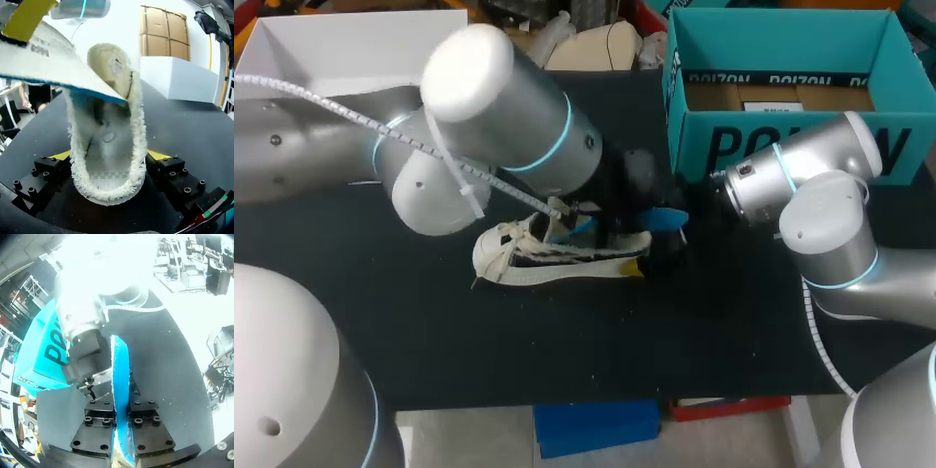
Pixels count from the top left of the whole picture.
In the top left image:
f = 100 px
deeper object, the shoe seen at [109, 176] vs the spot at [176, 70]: the spot at [176, 70]
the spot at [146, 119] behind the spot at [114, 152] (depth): 9 cm
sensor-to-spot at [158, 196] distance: 8 cm
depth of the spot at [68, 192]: 8 cm
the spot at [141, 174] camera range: 6 cm
